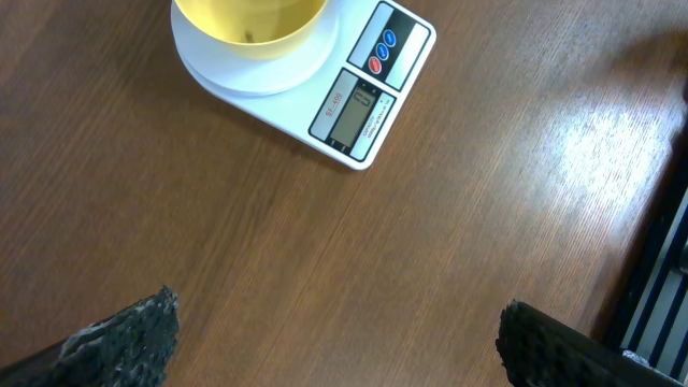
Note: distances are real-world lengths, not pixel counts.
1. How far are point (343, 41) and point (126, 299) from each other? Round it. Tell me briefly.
From point (343, 41) to point (126, 299) it is 30 cm.
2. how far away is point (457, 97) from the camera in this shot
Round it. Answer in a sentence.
In this image, the depth of point (457, 97) is roughly 33 cm.
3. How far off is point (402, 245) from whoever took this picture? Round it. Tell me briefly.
The distance between the lens and point (402, 245) is 31 cm.
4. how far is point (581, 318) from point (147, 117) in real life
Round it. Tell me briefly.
The straight-line distance between point (147, 117) and point (581, 318) is 44 cm.
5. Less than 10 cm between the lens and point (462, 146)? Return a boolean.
false
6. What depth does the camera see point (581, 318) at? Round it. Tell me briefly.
Point (581, 318) appears at a camera distance of 31 cm.
